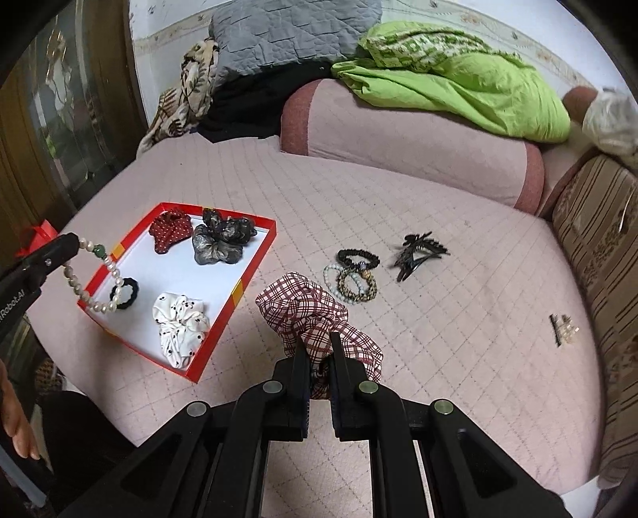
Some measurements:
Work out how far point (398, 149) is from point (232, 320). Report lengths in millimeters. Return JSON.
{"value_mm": 552}

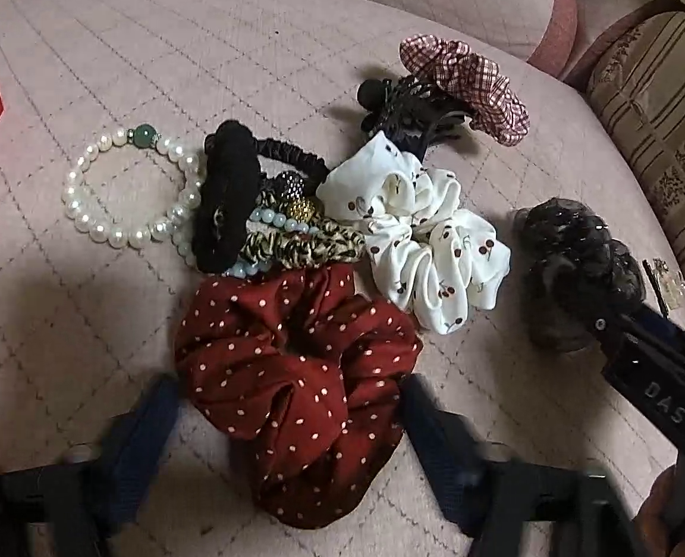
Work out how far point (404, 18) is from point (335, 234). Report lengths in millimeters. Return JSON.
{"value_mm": 353}

